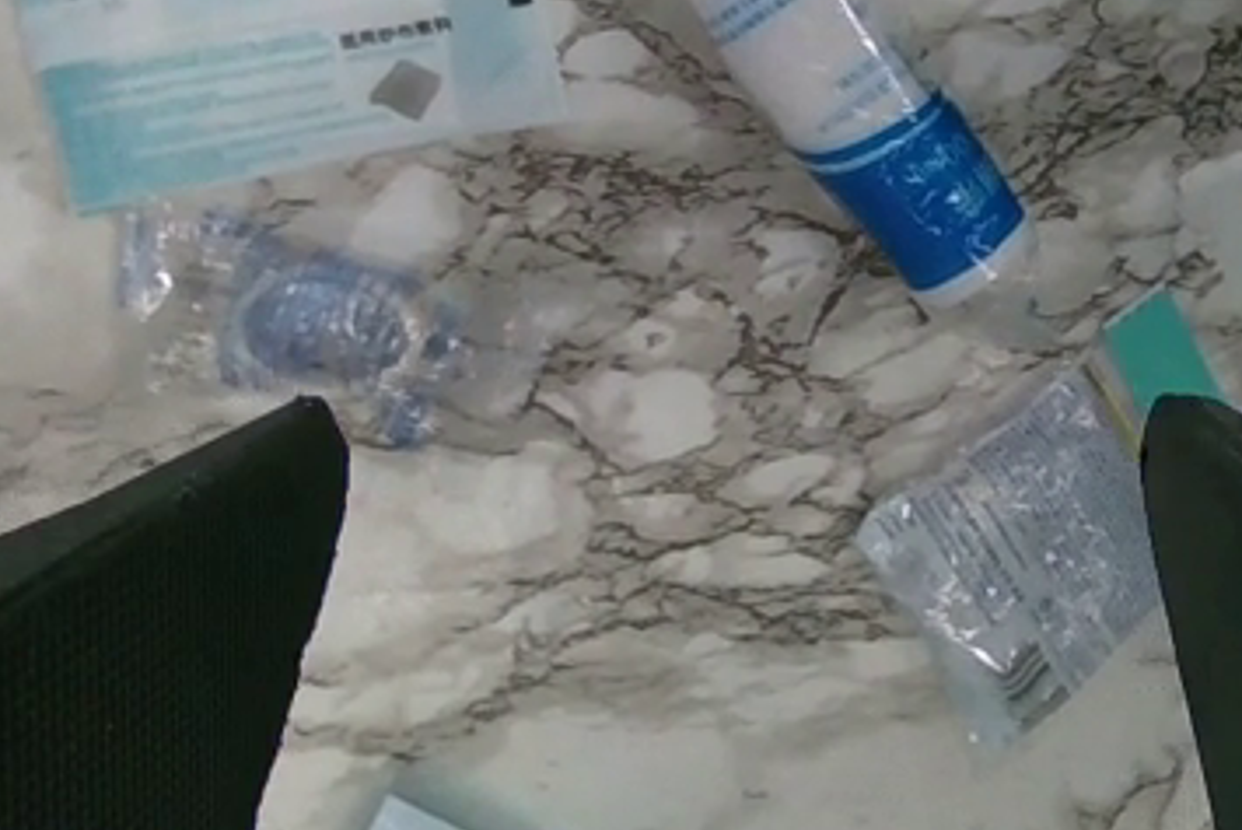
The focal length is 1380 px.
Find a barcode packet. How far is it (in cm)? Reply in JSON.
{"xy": [274, 19], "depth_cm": 27.6}
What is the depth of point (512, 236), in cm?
29.7
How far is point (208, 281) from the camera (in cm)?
28.1
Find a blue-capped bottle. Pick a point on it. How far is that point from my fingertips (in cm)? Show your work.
Where the fingertips would meet: at (743, 427), depth ~ 14.9 cm
Blue-capped bottle: at (879, 134), depth ~ 27.0 cm
Forward = object depth - fingertip depth = 27.0 - 14.9 = 12.1 cm
Right of the fingertips ~ 2.1 cm
Down from the fingertips ~ -4.2 cm
Total distance = sqrt(forward**2 + right**2 + down**2) = sqrt(12.1**2 + 2.1**2 + (-4.2)**2) = 13.0 cm
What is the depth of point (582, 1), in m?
0.291
